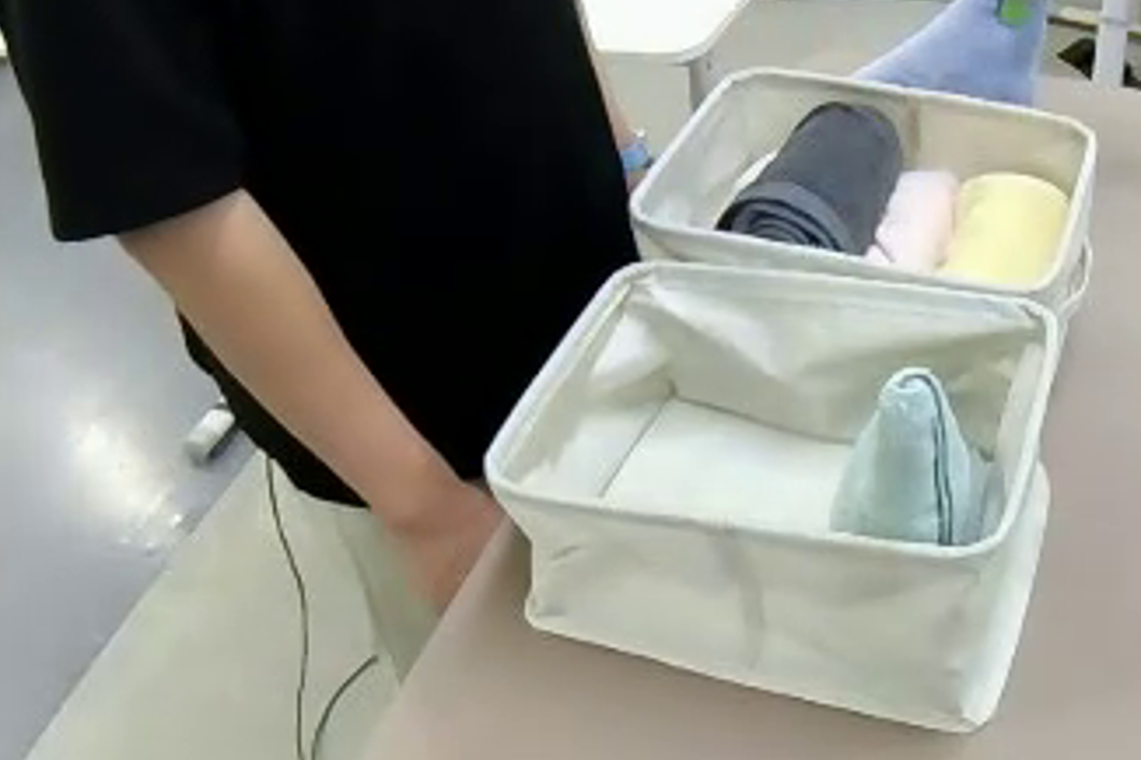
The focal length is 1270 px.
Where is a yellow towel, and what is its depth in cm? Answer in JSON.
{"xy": [1009, 218], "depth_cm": 83.8}
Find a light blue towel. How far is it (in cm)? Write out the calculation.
Position in the image: (918, 481)
Edges: (905, 540), (950, 408)
Apparent span = sqrt((950 - 905)**2 + (540 - 408)**2) = 139 px
Real span ~ 6.8 cm
Depth = focal length * real span / apparent span = 1270 * 6.8 / 139 = 62.1 cm
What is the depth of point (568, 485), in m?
0.78
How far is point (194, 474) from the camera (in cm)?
218.8
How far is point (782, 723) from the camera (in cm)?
68.9
